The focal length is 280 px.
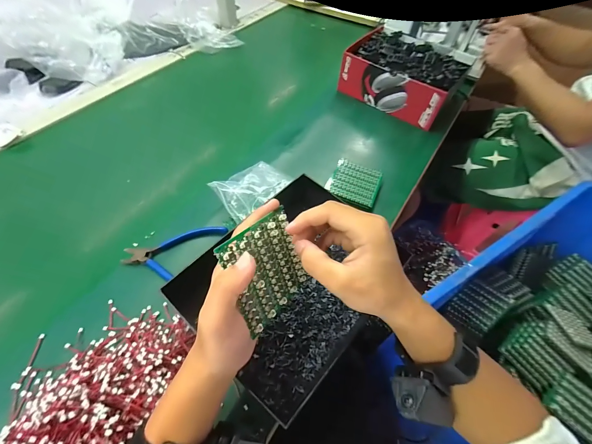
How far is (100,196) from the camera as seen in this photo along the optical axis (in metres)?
0.699

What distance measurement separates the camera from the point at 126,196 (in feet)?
2.511

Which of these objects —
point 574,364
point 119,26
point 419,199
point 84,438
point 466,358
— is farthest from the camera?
point 419,199

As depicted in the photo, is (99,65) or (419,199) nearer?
(99,65)

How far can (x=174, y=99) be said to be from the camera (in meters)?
0.817

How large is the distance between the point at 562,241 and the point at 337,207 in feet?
2.740

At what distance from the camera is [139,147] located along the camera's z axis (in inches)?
30.12

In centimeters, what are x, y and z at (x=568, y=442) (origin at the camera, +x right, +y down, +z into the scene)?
(24.3, 19.7, 24.9)

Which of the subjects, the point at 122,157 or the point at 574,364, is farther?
the point at 122,157

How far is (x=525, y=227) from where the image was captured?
0.519 meters

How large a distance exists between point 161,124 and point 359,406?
83.6cm

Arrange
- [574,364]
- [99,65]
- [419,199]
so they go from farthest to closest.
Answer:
[419,199] > [99,65] > [574,364]

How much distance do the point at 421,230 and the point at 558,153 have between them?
0.403 m

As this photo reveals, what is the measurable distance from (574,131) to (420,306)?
77.7 centimetres

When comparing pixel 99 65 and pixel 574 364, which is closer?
pixel 574 364

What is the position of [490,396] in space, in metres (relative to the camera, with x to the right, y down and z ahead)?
(0.198, 0.178, 0.285)

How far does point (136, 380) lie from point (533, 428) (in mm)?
395

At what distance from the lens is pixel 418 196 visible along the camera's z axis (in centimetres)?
104.1

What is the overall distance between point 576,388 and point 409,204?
71.3cm

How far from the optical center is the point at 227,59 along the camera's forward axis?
2.846ft

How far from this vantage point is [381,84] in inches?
24.17

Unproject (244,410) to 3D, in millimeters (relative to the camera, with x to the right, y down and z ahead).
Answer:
(-57, 210, 311)

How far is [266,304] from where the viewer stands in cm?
23.8
